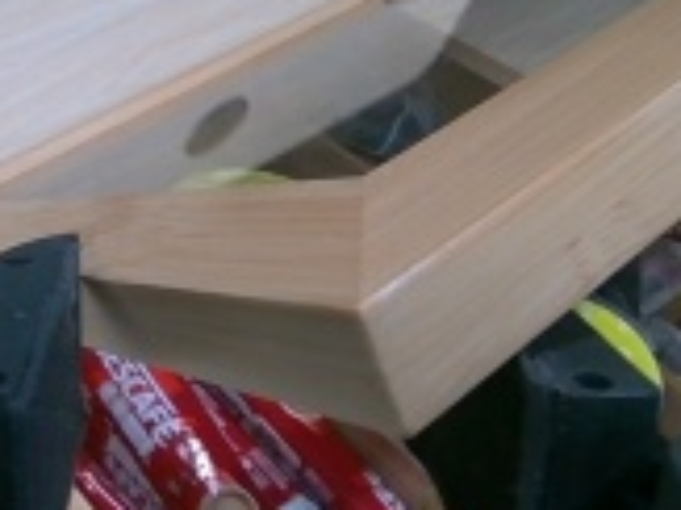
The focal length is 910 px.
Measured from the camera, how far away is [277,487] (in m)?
0.223

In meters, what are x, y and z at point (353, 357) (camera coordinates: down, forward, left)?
(0.009, 0.080, -0.001)

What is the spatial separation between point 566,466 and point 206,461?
0.476 feet

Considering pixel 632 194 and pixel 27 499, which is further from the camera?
pixel 632 194

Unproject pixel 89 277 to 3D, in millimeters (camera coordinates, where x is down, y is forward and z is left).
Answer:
(3, 121, 35)

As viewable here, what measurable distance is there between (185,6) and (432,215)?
44.2 centimetres

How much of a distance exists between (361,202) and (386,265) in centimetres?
1.8

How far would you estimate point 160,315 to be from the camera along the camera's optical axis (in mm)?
103

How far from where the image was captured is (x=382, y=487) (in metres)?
0.230

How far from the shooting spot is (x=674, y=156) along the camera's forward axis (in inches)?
4.02

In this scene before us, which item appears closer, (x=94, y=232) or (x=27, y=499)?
(x=27, y=499)

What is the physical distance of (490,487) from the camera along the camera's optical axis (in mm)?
87

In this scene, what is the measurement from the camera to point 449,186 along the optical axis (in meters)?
0.094

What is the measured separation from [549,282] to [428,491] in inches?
5.76

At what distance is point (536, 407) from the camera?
0.264 feet

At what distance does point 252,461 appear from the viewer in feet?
0.742

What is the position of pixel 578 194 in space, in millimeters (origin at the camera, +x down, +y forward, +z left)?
(-6, 92, -22)

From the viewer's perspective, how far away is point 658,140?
9.9 cm

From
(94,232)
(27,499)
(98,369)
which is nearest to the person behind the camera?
(27,499)

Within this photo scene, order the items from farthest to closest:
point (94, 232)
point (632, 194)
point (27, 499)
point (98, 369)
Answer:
point (98, 369), point (94, 232), point (632, 194), point (27, 499)

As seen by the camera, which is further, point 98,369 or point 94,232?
point 98,369
